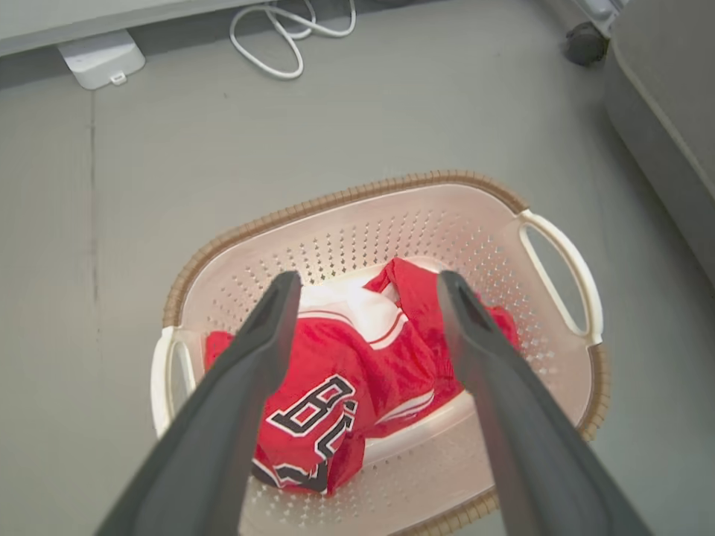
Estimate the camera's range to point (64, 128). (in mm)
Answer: I'd estimate 488 millimetres.
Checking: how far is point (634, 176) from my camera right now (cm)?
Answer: The camera is 48.5 centimetres from point (634, 176).
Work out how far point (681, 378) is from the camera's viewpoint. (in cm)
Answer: About 39.4 centimetres from the camera.
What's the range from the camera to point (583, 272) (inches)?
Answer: It's about 9.9 inches away.
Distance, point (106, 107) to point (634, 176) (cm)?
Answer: Best guess: 74.4 centimetres.
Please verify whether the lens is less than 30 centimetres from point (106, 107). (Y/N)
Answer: N
